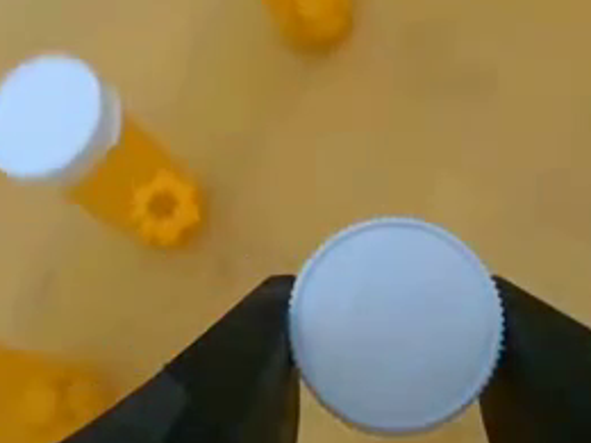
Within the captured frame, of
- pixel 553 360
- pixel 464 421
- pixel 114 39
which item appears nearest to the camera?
pixel 553 360

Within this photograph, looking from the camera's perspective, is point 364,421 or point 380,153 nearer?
point 364,421

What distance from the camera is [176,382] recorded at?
0.074 meters

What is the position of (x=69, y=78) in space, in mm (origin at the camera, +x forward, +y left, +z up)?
(144, 44, 28)

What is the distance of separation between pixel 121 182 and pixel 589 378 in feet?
0.386

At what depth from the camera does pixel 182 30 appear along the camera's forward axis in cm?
21.8

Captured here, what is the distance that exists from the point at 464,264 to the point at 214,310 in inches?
4.25

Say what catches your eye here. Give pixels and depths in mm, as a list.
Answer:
- round white cap (394, 326): 90 mm

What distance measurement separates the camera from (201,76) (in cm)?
21.1

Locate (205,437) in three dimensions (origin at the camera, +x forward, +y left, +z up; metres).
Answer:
(0.063, 0.008, -0.018)

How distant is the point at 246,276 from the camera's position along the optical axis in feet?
0.624

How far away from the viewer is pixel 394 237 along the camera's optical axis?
93mm

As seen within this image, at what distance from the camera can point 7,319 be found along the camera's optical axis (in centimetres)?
20.3

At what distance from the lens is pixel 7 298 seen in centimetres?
20.5

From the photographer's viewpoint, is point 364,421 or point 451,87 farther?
point 451,87

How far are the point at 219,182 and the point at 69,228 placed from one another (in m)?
0.045

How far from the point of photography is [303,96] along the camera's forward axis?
20.2cm

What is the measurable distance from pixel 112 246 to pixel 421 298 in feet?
0.424
